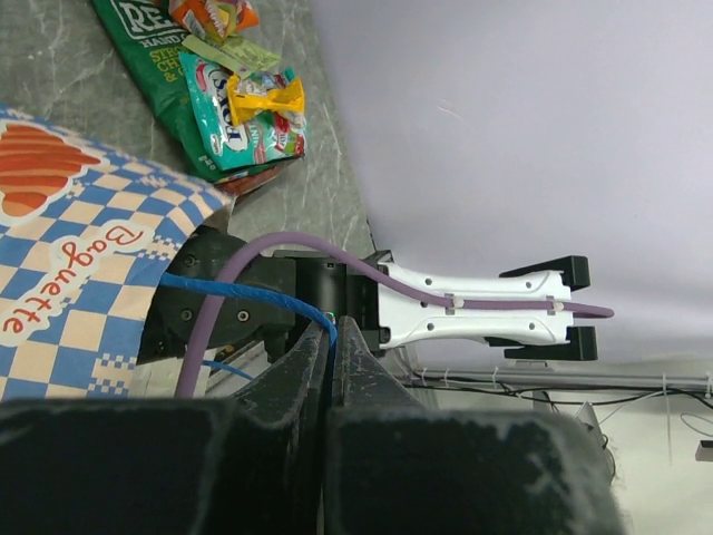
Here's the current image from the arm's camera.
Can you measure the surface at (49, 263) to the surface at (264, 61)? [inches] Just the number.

18.2

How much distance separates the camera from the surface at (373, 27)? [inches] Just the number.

32.1

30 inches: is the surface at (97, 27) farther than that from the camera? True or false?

false

